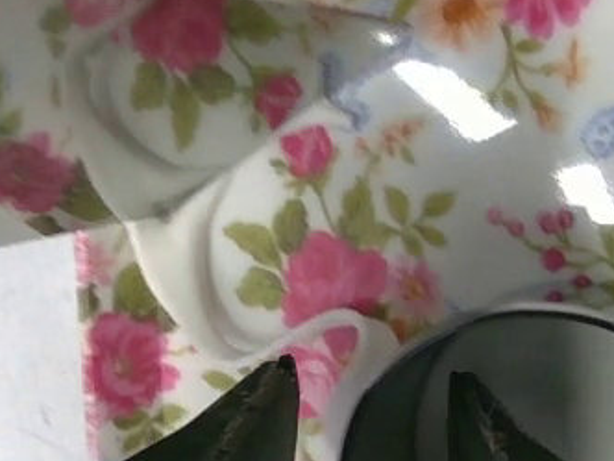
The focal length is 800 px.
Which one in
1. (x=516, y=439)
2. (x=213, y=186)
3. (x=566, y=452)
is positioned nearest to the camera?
(x=516, y=439)

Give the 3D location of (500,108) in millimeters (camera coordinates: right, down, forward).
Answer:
(37, -23, 152)

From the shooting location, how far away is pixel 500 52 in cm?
15.1

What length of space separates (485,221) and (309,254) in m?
0.04

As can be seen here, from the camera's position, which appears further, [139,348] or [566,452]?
[139,348]

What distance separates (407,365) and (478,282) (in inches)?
0.88

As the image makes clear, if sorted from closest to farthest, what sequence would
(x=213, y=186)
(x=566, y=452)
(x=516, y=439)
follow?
(x=516, y=439), (x=566, y=452), (x=213, y=186)

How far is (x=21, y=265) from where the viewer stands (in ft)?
0.69

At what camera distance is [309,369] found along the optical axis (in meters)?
0.17

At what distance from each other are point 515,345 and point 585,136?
42mm

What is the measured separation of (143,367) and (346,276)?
5.6 centimetres

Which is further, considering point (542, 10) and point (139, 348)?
point (139, 348)

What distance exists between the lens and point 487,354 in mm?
156

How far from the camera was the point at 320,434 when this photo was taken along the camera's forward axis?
176 millimetres

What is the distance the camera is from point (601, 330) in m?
0.14

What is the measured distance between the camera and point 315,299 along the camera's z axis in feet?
0.57

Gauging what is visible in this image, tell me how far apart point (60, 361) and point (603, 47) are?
150 mm

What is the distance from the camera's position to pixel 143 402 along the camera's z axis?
19.1 cm

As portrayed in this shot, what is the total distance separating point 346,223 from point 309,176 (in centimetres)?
1.3

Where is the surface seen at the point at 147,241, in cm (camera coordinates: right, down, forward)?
(-3.6, 0.3, 18.9)

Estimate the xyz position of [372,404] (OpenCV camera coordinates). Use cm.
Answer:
(1.4, 3.6, 16.3)

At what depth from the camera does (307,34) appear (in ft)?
0.55
